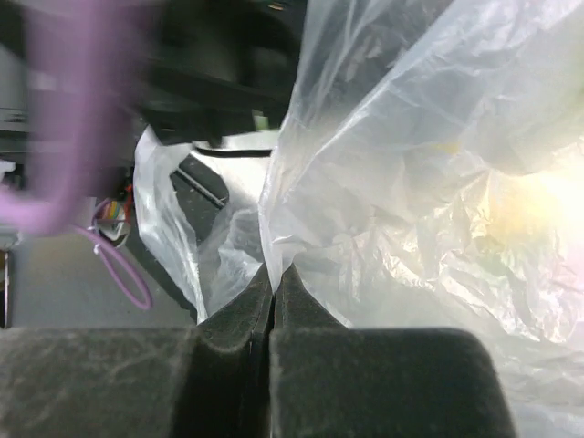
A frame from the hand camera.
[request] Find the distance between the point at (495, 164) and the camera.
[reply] About 23.4 cm
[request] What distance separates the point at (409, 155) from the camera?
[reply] About 24.9 cm
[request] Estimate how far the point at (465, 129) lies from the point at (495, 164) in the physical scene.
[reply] About 3.1 cm
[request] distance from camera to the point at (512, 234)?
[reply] About 22.9 cm
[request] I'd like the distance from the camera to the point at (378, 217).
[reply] About 26.0 cm
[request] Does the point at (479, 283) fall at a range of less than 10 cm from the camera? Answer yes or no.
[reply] No
